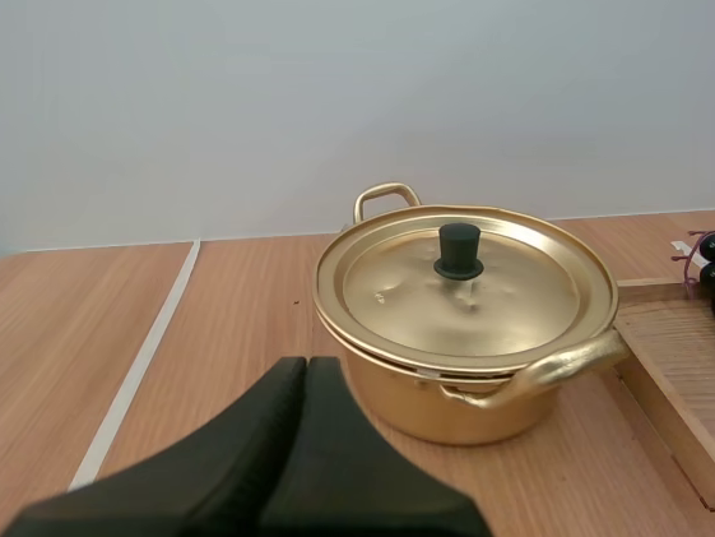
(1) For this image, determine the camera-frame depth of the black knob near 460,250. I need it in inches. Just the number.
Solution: 10.6
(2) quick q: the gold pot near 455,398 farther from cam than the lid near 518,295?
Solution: No
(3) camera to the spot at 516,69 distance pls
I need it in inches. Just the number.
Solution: 16.4
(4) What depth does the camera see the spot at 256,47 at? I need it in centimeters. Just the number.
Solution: 40.3
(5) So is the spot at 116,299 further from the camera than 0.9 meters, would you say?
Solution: No
